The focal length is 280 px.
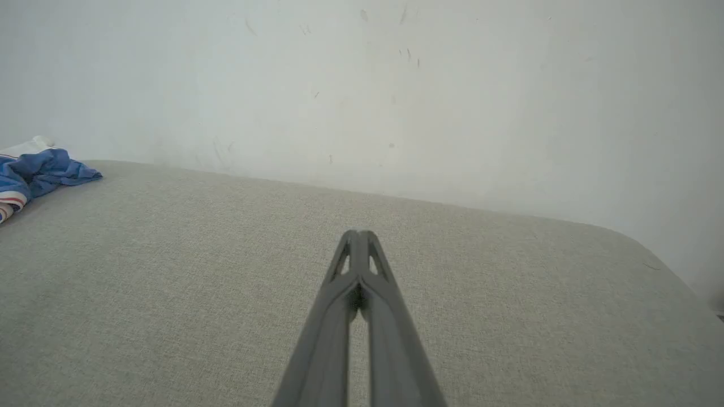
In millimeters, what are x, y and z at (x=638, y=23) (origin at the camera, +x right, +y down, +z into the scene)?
(415, -267, 385)

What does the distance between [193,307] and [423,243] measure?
0.853ft

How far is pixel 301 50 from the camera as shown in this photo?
49.1 centimetres

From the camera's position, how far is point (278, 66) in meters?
0.513

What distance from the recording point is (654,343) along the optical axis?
26.2 cm

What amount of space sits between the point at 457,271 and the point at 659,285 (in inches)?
10.88

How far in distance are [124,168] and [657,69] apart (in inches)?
35.79

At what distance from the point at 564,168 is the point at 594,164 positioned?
5.3 cm

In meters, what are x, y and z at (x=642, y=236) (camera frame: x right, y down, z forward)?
(0.611, 0.072, 0.577)

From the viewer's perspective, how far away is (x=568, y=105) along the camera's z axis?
46.7 cm

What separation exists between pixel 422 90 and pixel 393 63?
69mm

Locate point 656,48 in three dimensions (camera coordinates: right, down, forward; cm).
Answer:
(45.4, -23.7, 39.6)

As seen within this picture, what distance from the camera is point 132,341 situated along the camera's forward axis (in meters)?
0.221

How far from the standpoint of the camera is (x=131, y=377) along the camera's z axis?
20.1cm

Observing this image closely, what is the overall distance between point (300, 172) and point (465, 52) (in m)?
0.400

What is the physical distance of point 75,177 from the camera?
42.3 cm

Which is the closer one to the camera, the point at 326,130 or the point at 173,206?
the point at 173,206

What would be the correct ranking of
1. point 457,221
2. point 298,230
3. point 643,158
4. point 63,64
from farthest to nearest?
point 63,64
point 643,158
point 457,221
point 298,230

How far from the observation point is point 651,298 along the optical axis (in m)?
0.317

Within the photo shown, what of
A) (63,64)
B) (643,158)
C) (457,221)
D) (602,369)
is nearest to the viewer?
(602,369)

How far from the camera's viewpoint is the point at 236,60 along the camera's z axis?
1.703 ft

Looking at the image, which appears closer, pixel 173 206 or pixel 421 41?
pixel 173 206

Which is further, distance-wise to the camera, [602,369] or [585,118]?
[585,118]
